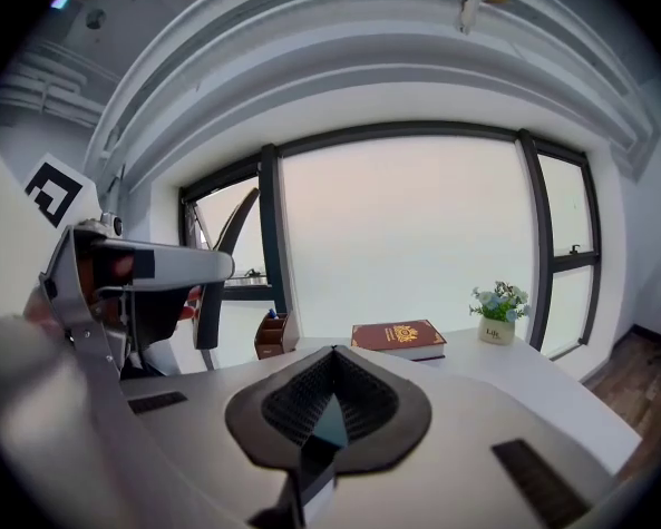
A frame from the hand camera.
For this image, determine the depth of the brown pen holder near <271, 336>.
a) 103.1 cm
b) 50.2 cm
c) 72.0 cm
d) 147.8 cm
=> b)
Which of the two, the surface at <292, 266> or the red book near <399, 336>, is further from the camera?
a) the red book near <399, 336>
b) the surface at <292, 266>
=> b)
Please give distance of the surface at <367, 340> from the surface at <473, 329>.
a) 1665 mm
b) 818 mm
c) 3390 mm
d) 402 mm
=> d)
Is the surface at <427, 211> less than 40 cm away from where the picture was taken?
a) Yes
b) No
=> b)
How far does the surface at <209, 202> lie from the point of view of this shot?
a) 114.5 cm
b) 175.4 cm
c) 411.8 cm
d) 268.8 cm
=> a)
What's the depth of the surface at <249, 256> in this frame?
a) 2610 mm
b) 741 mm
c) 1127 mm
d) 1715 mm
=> c)
